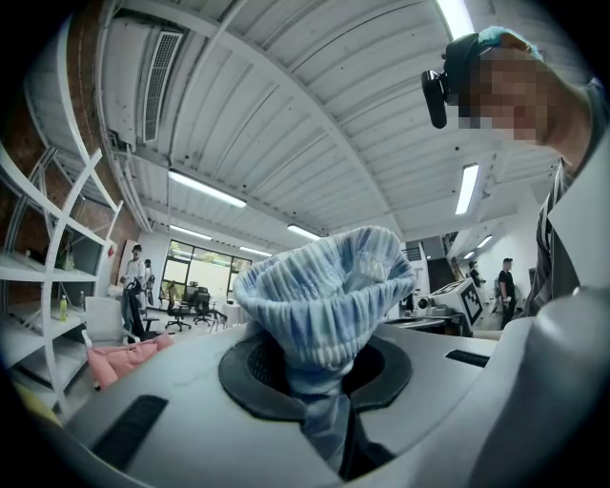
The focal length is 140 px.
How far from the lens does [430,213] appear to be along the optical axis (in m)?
2.61

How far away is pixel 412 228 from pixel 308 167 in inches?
125.27

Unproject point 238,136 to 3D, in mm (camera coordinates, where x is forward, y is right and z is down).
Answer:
(1412, -836, -1295)

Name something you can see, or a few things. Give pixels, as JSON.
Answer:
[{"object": "cloth", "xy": [324, 296]}]

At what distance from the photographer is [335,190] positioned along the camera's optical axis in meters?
2.31

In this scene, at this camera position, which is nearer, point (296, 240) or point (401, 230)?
point (401, 230)

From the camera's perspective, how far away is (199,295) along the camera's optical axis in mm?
3423

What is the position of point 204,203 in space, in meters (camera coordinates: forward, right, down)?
(2.745, -2.297, -0.894)

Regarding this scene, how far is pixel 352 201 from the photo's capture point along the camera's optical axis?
8.455 feet

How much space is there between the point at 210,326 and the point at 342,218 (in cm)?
454.3

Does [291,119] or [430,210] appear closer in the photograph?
[291,119]

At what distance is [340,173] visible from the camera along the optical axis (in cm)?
196.6

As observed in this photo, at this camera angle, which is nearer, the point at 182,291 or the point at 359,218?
the point at 359,218

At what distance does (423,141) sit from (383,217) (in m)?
1.82

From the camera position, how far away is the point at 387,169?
1.76m

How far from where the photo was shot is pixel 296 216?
127.00 inches

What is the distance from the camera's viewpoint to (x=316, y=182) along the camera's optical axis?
7.142 ft

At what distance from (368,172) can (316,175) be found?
74.9 cm
